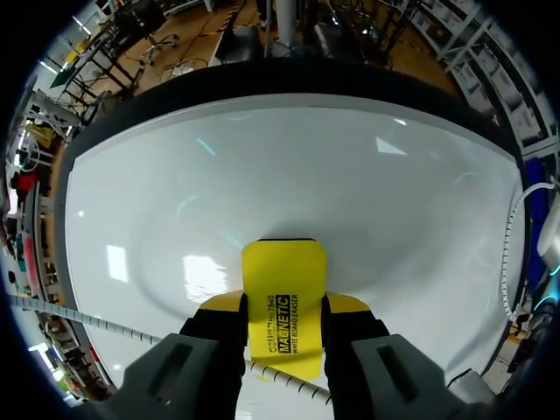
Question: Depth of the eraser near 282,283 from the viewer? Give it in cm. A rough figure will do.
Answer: 10 centimeters.

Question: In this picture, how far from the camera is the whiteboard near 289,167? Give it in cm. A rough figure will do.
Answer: 13 centimeters.

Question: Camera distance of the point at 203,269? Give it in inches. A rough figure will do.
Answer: 5 inches.

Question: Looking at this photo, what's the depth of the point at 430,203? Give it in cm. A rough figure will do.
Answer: 12 centimeters.

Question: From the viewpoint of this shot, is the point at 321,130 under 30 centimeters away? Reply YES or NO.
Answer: YES.

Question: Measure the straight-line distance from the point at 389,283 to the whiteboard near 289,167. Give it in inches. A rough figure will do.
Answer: 5 inches.

